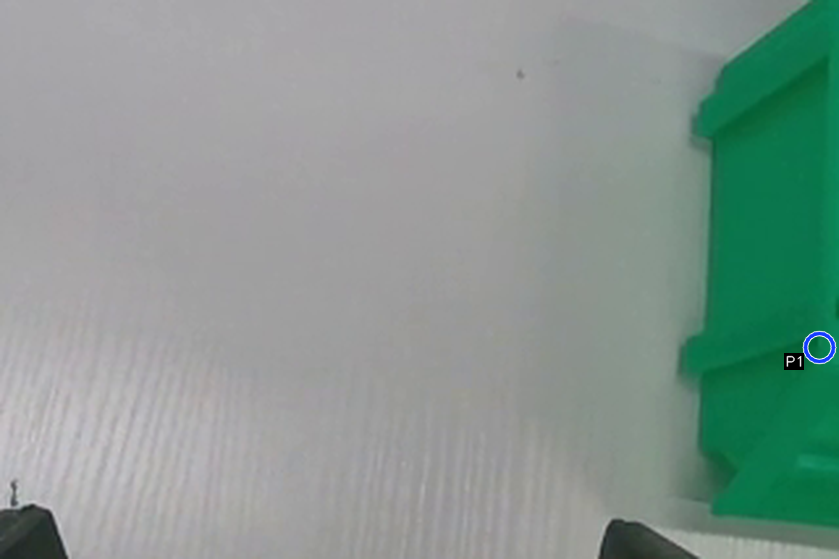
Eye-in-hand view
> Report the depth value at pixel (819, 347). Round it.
Roughly 11 inches from the viewpoint.
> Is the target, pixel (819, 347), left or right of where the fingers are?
I'd say right.
